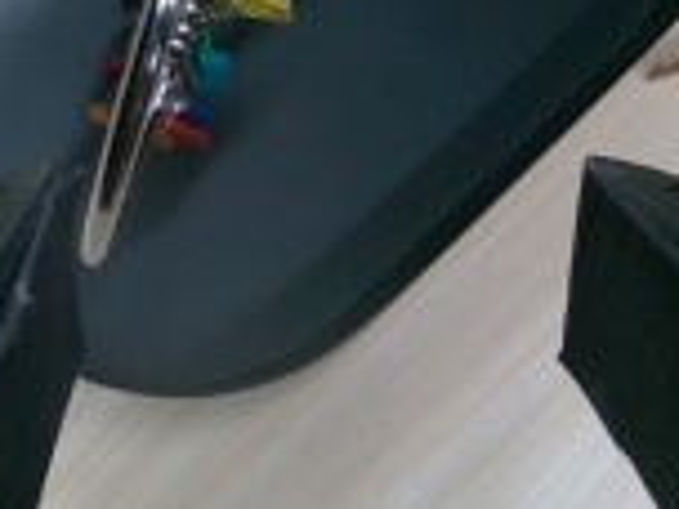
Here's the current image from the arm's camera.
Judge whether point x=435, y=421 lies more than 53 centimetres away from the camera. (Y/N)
N

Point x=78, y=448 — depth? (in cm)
26.7 centimetres

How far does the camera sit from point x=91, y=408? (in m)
0.269 metres

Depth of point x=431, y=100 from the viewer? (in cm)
31.3 centimetres

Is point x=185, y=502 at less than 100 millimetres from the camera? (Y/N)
N

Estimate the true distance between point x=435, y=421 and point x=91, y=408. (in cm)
10.3 centimetres

